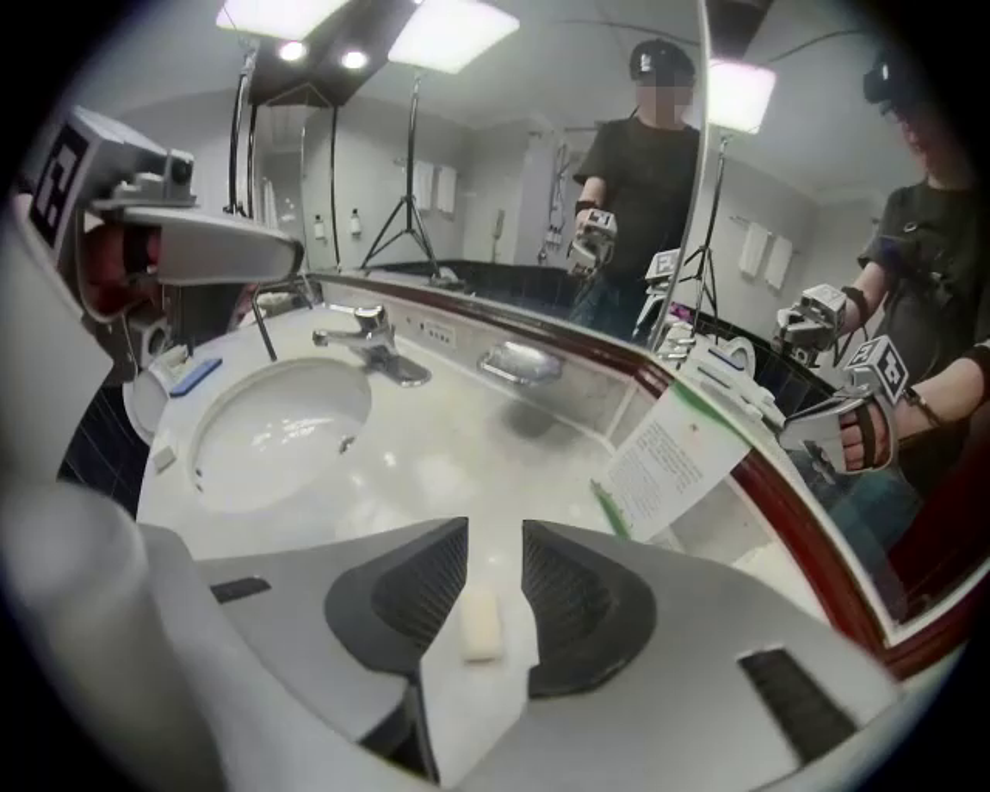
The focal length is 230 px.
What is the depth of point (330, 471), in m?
0.237
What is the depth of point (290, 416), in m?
0.429
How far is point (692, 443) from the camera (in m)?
0.157
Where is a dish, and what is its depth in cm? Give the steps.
Position in the image: (518, 364)
Opposite edges: (483, 355), (561, 374)
Span in pixels = √((561 - 483)² + (374 - 355)²) = 80 px
True span ≈ 10.9 cm
Depth = focal length · true span / span in pixels = 230 · 10.9 / 80 = 31.3 cm
